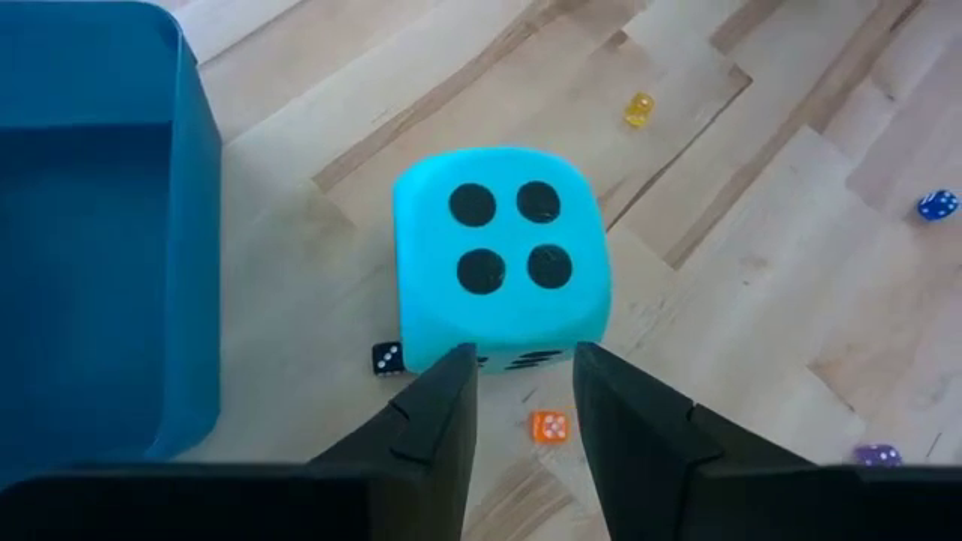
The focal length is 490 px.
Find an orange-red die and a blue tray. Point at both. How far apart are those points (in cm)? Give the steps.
Orange-red die: pixel (549, 421), depth: about 23.1 cm
Blue tray: pixel (108, 129), depth: about 24.7 cm
Gap across the image: about 26.6 cm
Depth gap = 24.7 - 23.1 = 1.6 cm
Straight-line distance = sqrt(gap across the image^2 + depth gap^2) = sqrt(26.6^2 + 1.6^2) = 26.6 cm
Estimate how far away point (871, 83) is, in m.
0.344
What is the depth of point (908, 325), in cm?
28.6
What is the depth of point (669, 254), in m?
0.276
